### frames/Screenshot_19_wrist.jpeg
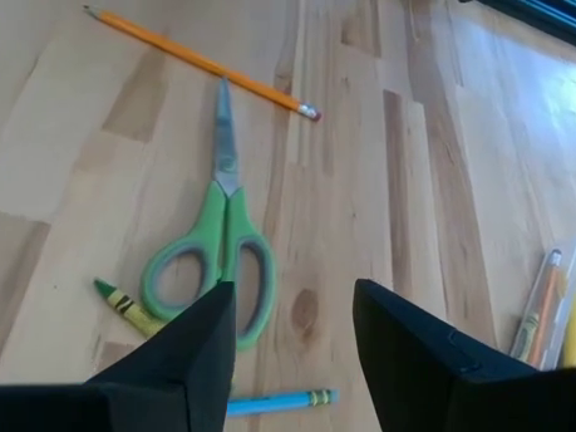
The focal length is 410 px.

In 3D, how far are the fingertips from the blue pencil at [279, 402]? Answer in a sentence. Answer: The blue pencil at [279, 402] is located 13.5cm from the end effector's fingertips.
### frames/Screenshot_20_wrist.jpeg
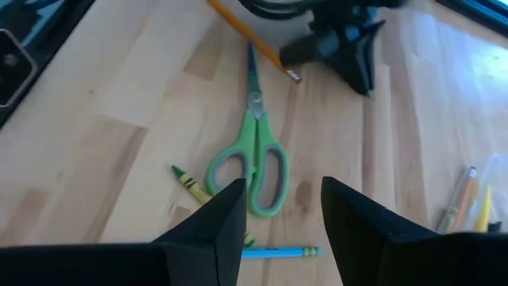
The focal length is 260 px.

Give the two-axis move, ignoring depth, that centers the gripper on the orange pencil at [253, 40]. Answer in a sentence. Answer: The planar move that aligns the end effector with the orange pencil at [253, 40] is 1.8cm left and 6.2cm up.
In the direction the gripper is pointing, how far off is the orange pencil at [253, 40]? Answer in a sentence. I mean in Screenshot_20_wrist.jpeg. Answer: For the fingertips to be even with the orange pencil at [253, 40], the arm must advance 22.5cm.
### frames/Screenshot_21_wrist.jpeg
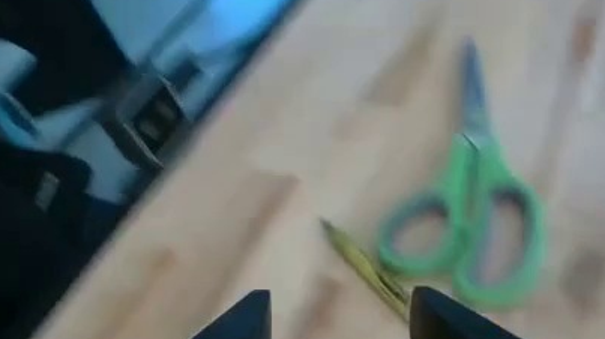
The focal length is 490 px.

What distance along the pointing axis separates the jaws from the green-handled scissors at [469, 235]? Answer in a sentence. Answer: The green-handled scissors at [469, 235] lie ahead of the gripper tips, along the gripper axis, by 11.9cm.
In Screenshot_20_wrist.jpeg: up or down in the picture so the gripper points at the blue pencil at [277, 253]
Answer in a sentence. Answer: In the camera picture, the vertical way to aim at the blue pencil at [277, 253] is down.
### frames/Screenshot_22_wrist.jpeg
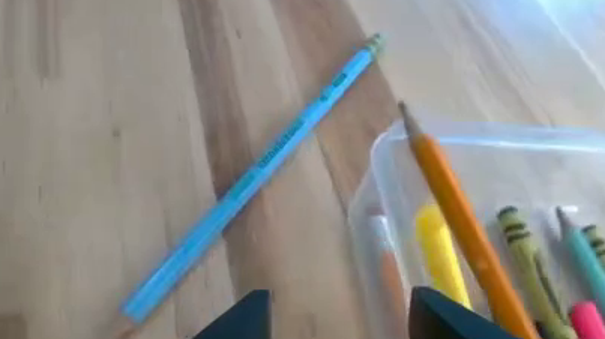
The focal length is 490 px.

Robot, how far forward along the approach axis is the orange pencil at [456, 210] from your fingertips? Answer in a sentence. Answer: Ignoring sideways offset, the orange pencil at [456, 210] is ahead of the fingertips along the tool axis by 5.4cm.
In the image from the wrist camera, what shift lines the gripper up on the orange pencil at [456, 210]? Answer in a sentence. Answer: Depth aside, aligning with the orange pencil at [456, 210] needs a move of 4.2cm right and 0.4cm up.
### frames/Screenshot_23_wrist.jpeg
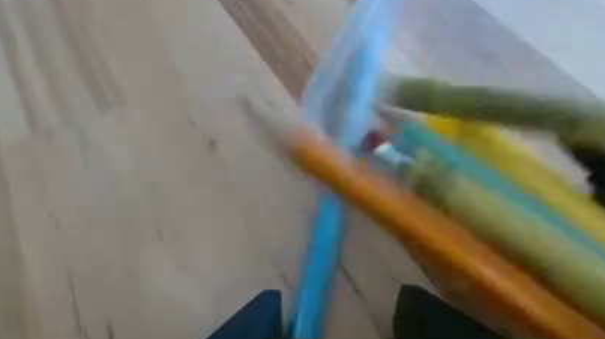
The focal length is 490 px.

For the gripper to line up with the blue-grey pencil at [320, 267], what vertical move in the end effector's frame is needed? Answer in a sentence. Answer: Aligning the fingers with the blue-grey pencil at [320, 267], as seen in the wrist camera, takes a vertical move of 0.5cm up.
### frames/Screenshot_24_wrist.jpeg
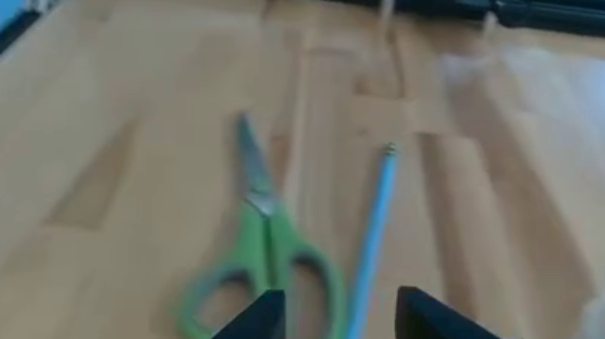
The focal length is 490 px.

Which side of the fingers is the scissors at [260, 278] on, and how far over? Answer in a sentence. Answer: The lateral offset of the scissors at [260, 278] from the gripper fingertips is 2.8cm left.
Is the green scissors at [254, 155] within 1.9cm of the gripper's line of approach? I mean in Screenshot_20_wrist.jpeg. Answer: nope
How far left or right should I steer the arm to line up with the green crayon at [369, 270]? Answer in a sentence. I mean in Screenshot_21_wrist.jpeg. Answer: The TCP must translate sideways to align with the green crayon at [369, 270], by 2.5cm right.
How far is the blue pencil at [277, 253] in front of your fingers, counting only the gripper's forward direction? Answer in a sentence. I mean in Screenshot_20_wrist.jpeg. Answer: Depth-wise, along the approach, the blue pencil at [277, 253] lies in front of the fingers by 7.3cm.
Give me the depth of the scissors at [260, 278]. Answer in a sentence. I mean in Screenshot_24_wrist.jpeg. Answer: The distance between the lens and the scissors at [260, 278] is 24.6cm.
